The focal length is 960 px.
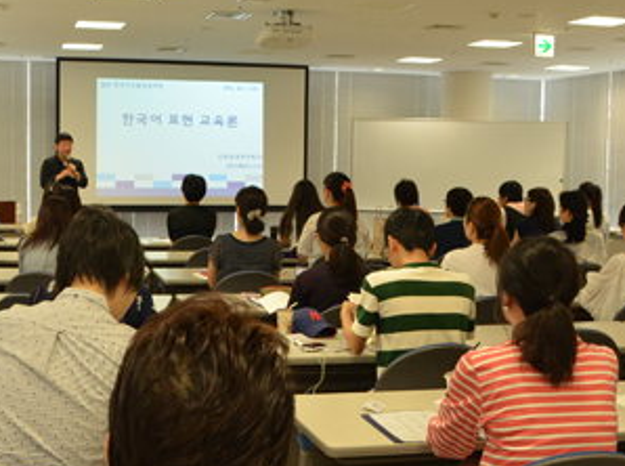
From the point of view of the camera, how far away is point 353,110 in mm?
17379

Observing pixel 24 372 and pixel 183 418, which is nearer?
pixel 183 418

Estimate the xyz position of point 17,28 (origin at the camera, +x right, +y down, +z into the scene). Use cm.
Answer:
(-349, -243, 1156)

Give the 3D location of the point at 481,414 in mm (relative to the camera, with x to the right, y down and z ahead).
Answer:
(450, 483, 2533)

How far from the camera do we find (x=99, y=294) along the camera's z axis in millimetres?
2570

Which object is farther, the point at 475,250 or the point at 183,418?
the point at 475,250

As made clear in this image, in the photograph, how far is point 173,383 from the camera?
1121mm

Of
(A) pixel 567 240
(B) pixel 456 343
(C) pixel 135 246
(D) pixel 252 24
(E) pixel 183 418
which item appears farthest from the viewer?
(D) pixel 252 24

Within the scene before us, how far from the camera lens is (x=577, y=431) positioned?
98.4 inches

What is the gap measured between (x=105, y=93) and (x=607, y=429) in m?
12.0

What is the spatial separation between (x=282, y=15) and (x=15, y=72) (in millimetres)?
7299

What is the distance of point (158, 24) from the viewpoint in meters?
10.9

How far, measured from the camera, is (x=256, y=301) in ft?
16.8

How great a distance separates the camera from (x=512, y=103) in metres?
18.1

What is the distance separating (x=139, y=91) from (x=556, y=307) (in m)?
11.8

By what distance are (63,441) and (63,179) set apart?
353 inches

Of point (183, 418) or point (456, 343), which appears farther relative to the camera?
point (456, 343)

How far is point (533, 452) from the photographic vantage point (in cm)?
247

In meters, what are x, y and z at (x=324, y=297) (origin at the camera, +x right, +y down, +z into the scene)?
(0.06, 0.32, 4.80)

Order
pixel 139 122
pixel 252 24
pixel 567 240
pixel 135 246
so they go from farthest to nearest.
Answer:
pixel 139 122 > pixel 252 24 > pixel 567 240 > pixel 135 246

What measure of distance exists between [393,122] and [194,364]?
45.5 ft

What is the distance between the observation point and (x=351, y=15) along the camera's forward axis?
398 inches

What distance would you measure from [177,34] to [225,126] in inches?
100
